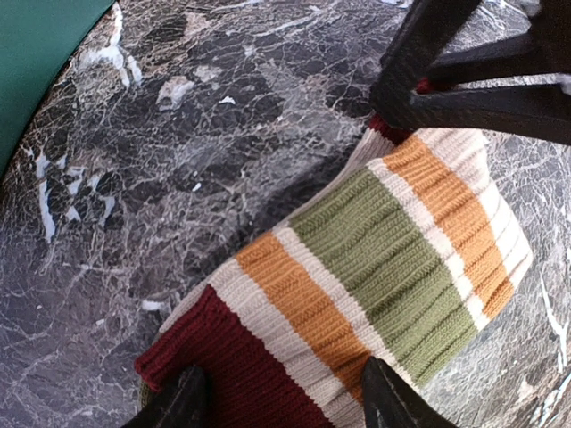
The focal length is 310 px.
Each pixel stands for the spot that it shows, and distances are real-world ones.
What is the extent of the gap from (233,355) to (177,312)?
0.024 metres

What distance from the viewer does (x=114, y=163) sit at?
10.6 cm

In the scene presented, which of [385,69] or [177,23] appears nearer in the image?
[385,69]

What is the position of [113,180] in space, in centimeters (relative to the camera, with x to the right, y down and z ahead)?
(-6.3, -1.3, 10.5)

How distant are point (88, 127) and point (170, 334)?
0.088m

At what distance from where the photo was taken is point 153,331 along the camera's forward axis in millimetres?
100

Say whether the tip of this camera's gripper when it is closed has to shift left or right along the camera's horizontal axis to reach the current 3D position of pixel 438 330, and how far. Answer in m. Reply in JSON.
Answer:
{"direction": "right", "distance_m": 0.055}

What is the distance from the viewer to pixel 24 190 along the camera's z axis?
101mm

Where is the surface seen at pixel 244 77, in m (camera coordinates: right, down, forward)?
(-0.013, -0.055, 0.113)

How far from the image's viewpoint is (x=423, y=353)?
0.307 feet

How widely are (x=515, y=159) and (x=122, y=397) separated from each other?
0.677 ft

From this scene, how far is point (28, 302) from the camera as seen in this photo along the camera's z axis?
0.097 metres

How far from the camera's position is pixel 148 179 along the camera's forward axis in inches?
4.17

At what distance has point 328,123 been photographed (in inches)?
4.44

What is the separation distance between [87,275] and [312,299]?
0.084 m

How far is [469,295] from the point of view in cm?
9.5

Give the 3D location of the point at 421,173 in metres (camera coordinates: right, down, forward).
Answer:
(0.049, -0.014, 0.097)

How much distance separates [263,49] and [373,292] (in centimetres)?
10.2

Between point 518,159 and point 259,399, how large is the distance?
157 millimetres

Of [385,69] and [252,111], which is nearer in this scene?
[385,69]

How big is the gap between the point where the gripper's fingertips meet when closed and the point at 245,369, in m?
0.013

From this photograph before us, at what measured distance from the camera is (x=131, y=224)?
0.341ft

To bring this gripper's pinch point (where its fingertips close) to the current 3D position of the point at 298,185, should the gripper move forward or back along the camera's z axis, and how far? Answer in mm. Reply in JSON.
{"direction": "forward", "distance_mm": 19}

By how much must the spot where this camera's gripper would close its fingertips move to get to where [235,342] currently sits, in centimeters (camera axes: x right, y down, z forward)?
(-1.6, -1.1, 0.1)
